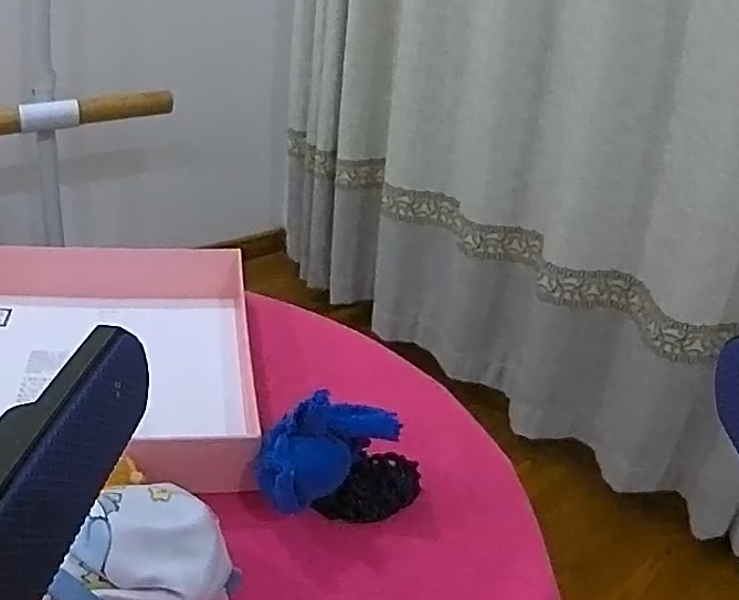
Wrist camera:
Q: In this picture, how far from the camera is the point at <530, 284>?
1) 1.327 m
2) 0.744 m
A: 1
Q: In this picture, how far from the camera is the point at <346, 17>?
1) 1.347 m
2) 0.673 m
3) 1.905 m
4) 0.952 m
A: 1
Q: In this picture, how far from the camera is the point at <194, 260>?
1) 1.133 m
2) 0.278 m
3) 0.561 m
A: 3
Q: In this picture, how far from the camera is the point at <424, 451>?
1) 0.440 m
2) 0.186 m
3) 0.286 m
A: 1
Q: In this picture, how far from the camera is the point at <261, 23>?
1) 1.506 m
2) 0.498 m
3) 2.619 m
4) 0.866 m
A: 1
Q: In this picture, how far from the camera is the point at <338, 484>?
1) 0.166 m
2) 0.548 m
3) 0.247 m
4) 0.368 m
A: 4
